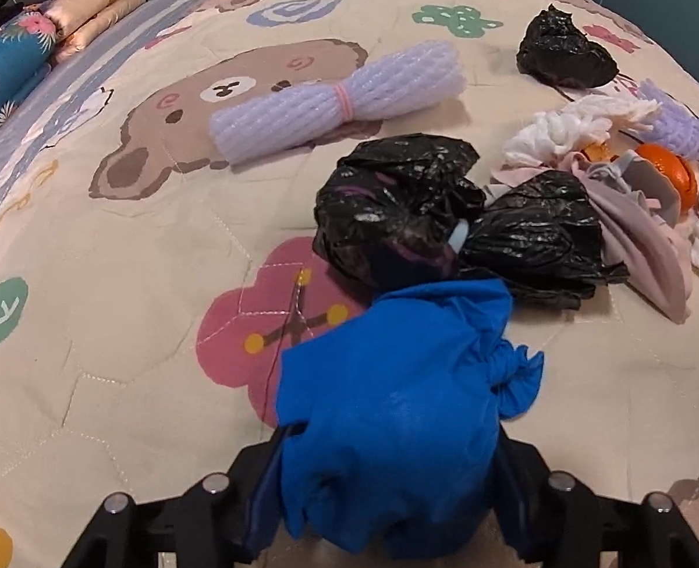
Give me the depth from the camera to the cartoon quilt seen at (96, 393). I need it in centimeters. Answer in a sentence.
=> The cartoon quilt seen at (96, 393) appears at a camera distance of 12.4 cm.
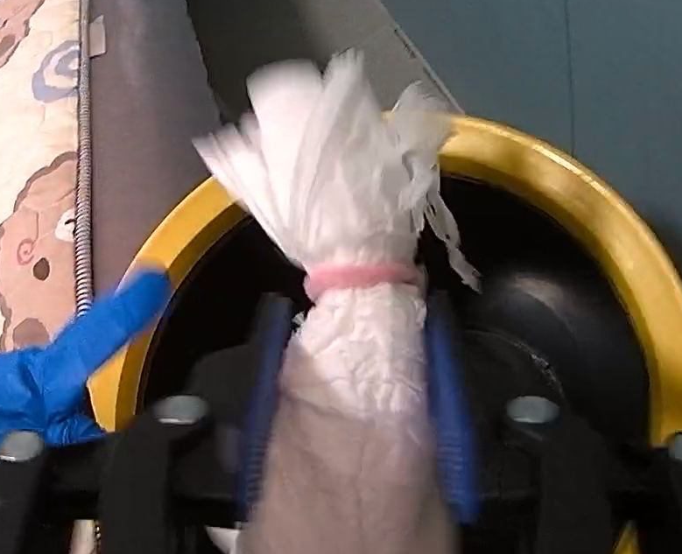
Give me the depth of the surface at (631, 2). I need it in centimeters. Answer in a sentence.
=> The surface at (631, 2) appears at a camera distance of 21.1 cm.
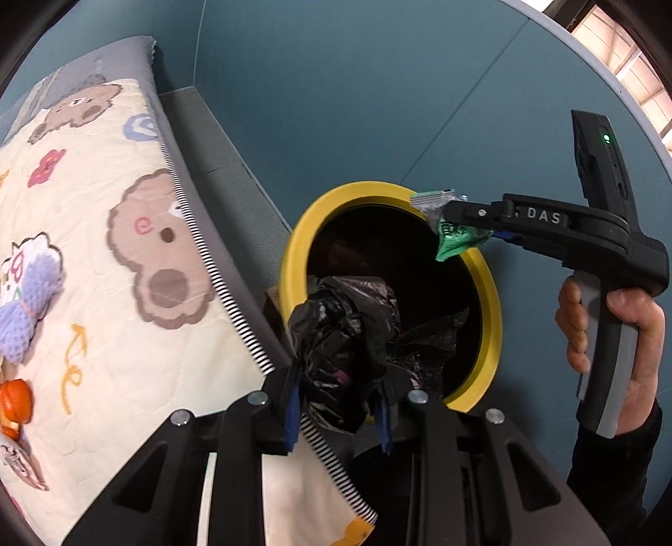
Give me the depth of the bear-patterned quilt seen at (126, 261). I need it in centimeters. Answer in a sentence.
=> The bear-patterned quilt seen at (126, 261) appears at a camera distance of 18.1 cm.
